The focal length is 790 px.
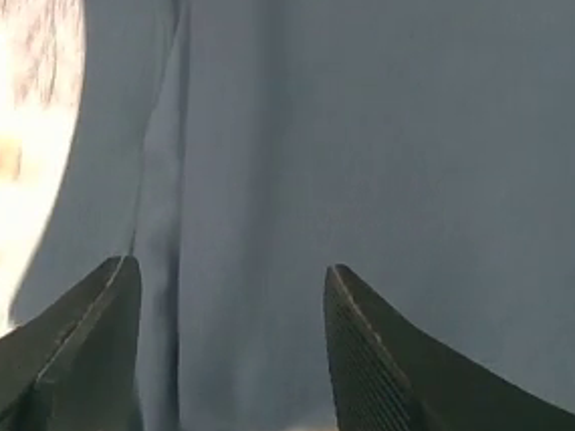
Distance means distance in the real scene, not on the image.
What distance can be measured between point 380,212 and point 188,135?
62 millimetres

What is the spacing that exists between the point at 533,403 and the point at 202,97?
0.560 ft

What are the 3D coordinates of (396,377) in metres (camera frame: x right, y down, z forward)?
(0.012, 0.018, 0.091)

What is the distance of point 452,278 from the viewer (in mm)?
237

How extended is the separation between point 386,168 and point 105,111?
0.285ft

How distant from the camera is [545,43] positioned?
23.8 centimetres

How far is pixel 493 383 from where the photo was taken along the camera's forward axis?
0.091 metres

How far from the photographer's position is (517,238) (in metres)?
0.236

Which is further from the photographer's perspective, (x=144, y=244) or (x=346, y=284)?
(x=144, y=244)

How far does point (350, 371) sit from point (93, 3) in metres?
0.168

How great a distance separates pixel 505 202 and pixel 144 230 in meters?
0.108

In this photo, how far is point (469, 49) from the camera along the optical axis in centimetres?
23.9

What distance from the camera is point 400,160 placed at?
23.9 cm

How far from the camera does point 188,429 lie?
23.7 centimetres

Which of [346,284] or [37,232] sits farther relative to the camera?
[37,232]

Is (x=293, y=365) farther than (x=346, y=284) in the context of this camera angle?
Yes

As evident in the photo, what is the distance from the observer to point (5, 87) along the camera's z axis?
0.771ft

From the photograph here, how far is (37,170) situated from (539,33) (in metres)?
0.156

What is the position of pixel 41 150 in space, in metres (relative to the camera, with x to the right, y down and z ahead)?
(-0.075, -0.020, 0.237)

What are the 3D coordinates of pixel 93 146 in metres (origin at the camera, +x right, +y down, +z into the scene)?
(-0.059, -0.021, 0.239)

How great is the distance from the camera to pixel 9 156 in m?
0.236
